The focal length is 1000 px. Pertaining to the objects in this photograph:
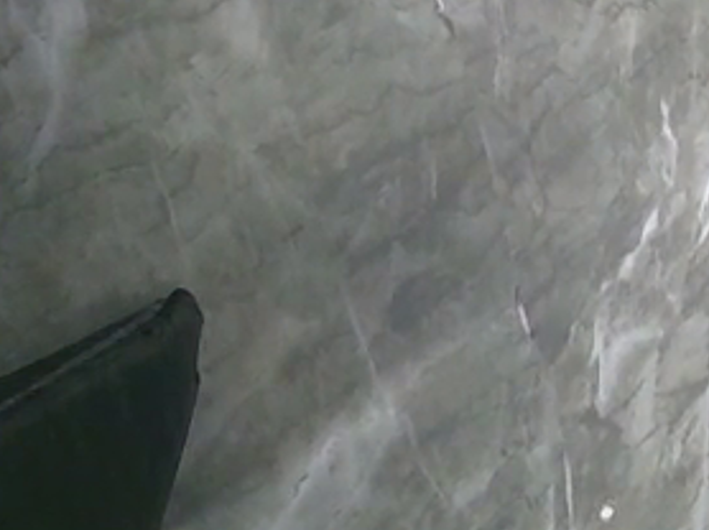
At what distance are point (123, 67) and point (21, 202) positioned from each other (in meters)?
0.024

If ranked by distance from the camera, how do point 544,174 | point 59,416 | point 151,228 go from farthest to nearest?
point 544,174 > point 151,228 > point 59,416

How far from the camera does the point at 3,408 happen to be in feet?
0.348

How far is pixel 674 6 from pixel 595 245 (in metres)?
0.057

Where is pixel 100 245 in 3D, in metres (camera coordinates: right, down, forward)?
(-0.036, -0.003, 0.151)

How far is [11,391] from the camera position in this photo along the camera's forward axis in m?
0.112

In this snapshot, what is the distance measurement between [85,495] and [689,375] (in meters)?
0.159

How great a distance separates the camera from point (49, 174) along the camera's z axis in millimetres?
146

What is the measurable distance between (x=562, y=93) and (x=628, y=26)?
24 millimetres

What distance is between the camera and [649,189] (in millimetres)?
215

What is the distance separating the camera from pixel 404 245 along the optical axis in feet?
0.593

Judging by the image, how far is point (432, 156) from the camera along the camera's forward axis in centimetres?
18.1

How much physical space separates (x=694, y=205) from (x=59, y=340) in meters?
0.144

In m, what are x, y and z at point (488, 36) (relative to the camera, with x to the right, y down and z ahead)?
(0.025, -0.043, 0.184)

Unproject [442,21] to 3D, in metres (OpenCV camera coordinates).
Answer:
(0.016, -0.044, 0.178)

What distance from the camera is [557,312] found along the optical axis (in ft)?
0.673

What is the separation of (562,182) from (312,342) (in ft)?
0.209

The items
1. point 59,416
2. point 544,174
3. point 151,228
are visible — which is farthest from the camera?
point 544,174

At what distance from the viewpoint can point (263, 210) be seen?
16.5 centimetres

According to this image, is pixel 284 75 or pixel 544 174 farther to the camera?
pixel 544 174

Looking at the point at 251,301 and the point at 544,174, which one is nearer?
the point at 251,301

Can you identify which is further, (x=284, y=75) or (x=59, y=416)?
(x=284, y=75)

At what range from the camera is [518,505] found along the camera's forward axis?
20.7 cm
